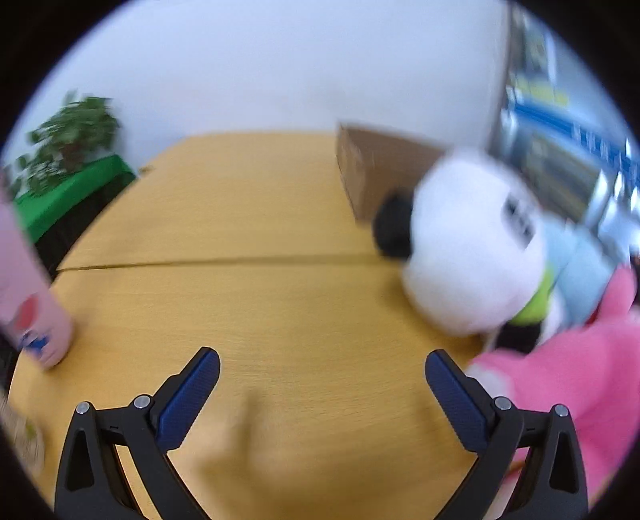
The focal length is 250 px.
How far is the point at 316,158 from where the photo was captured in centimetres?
53.7

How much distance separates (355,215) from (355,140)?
25.0cm

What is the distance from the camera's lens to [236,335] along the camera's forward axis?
17.5cm

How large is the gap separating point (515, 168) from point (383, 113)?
71.7 cm

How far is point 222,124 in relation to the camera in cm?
75.8

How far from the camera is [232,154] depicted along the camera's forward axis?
0.526 meters

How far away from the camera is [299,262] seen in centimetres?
24.5

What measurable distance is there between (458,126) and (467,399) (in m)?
1.196

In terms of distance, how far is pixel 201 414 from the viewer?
0.411ft

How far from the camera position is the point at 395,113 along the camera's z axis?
2.640ft

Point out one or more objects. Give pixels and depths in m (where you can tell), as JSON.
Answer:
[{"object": "pink toy", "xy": [568, 384]}, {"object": "panda toy", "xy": [472, 248], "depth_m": 0.125}, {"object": "box", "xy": [380, 168], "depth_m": 0.271}]

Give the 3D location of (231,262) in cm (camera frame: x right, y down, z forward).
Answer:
(-8.9, -1.3, 23.5)

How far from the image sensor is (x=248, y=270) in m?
0.228

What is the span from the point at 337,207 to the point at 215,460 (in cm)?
32.7

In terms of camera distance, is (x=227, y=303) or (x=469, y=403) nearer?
(x=469, y=403)

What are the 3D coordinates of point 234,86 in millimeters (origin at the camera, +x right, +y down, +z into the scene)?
(-316, -691, 664)

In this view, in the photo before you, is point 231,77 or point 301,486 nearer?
point 301,486

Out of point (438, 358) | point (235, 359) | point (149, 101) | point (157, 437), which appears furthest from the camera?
point (149, 101)
